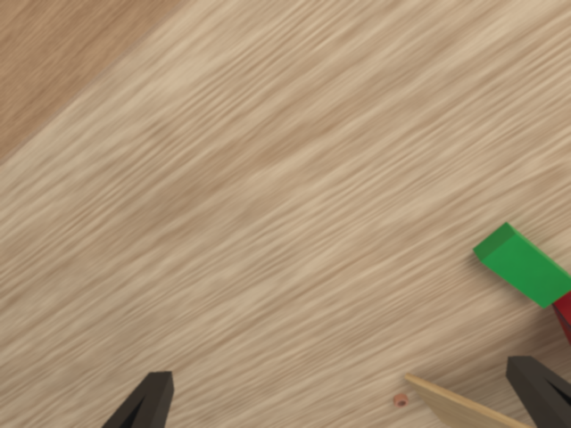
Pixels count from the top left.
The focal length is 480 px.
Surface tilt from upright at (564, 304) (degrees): 0 deg
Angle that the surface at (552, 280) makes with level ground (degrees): 0 deg
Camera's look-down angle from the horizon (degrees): 55 deg
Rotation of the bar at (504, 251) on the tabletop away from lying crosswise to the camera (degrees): 40 deg
